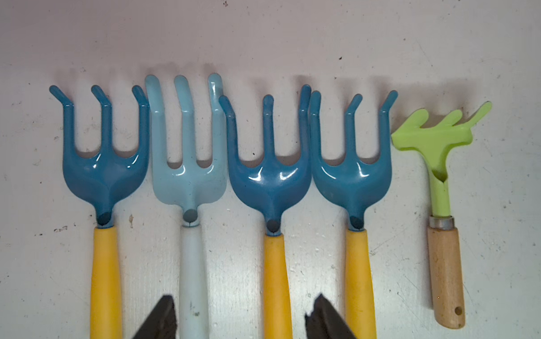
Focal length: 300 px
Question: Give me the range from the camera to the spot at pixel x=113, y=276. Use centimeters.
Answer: 24.1

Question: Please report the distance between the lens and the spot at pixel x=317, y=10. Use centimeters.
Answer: 25.9

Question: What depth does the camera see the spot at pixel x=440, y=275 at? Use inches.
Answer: 11.1

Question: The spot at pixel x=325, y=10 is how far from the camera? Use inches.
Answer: 10.2

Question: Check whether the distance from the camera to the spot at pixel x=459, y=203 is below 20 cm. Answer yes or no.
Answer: no

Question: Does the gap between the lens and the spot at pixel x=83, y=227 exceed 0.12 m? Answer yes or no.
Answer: yes

